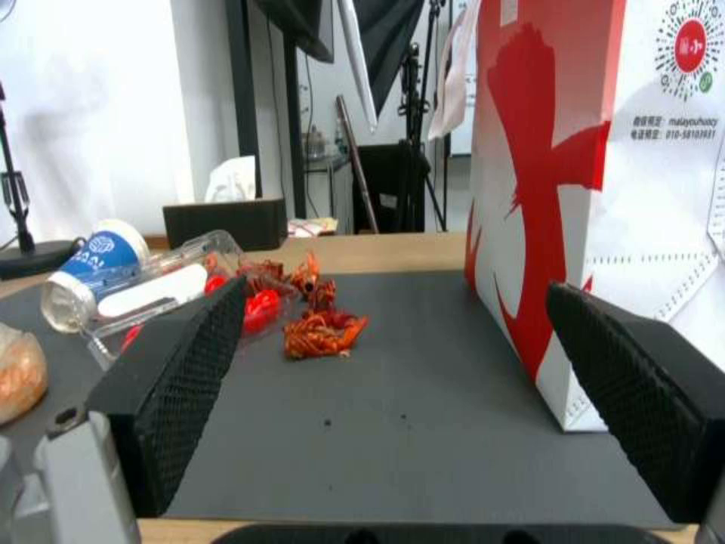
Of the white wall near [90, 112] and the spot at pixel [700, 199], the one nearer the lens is the spot at pixel [700, 199].
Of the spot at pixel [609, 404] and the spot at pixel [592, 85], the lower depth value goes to the spot at pixel [609, 404].
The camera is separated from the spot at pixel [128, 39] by 75.7 cm.
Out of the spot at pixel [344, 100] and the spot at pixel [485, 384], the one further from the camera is the spot at pixel [344, 100].
